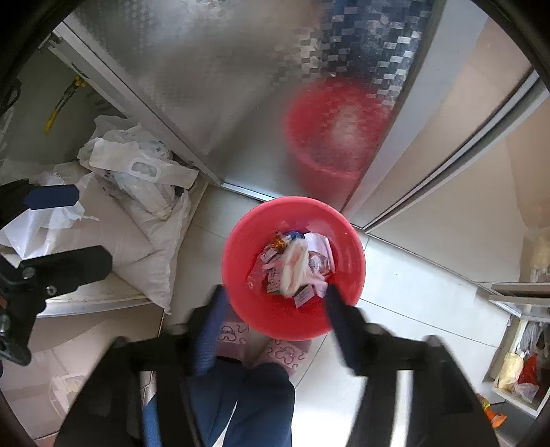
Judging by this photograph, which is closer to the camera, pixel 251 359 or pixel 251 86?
pixel 251 86

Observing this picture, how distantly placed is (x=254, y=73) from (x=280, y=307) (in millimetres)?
381

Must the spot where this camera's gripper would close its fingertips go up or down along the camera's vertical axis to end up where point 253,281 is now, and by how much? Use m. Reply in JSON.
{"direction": "down", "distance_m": 0.053}

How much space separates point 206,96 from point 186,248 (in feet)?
1.301

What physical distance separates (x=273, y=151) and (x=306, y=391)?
1.761 ft

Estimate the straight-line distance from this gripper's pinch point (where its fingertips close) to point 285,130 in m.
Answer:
0.162

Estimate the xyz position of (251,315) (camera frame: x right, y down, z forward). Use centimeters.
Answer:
(-3.8, 12.7, 31.0)

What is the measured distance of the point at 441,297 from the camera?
1.393 ft

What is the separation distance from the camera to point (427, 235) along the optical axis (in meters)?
0.296

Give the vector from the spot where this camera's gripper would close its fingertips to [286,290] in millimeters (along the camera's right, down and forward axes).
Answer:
(20, 70, 259)

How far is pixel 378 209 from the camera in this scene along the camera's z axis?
306mm

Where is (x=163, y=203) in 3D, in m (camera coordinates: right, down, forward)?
(-0.249, -0.067, 0.419)

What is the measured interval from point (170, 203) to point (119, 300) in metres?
0.245

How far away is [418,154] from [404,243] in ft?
1.038

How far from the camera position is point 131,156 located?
305mm

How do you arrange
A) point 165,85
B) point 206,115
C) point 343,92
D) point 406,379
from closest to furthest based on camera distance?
point 343,92, point 165,85, point 206,115, point 406,379

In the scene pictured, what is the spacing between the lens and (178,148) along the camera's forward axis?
33.0 cm

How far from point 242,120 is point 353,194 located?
170mm

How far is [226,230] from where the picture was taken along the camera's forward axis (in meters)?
0.489

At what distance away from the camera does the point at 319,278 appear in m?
0.385

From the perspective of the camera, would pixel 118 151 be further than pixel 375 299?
No

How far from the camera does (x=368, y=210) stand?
0.325 meters

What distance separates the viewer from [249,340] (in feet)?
1.490

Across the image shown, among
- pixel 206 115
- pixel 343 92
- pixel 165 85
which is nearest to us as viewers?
pixel 343 92

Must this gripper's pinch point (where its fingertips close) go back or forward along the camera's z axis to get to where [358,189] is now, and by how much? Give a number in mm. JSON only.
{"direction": "forward", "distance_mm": 119}

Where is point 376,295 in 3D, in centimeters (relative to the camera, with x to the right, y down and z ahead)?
(24.1, 14.8, 44.7)

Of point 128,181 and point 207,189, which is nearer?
point 128,181
